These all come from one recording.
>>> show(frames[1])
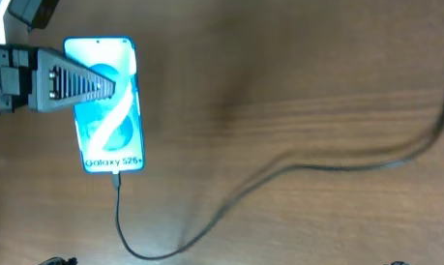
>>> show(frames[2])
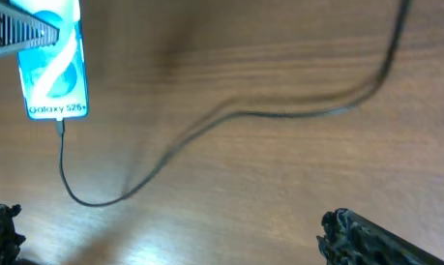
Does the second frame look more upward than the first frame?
no

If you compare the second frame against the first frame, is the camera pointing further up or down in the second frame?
down

